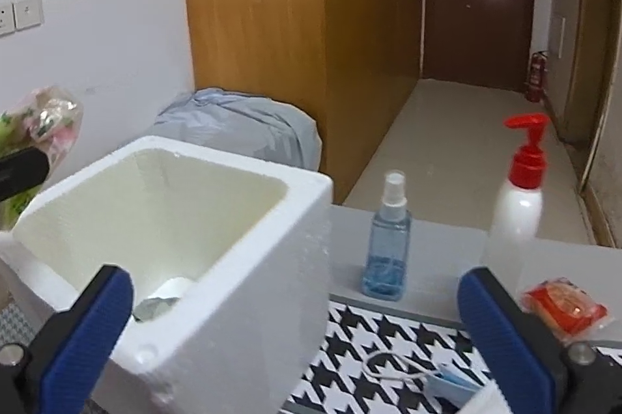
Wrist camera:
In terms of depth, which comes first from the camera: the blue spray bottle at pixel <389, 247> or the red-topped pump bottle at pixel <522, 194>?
red-topped pump bottle
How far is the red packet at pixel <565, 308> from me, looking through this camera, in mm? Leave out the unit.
289
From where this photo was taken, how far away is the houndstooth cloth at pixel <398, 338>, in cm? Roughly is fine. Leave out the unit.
32
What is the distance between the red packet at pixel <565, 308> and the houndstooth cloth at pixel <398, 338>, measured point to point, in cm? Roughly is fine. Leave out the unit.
16
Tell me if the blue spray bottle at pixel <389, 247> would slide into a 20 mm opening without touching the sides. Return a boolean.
false
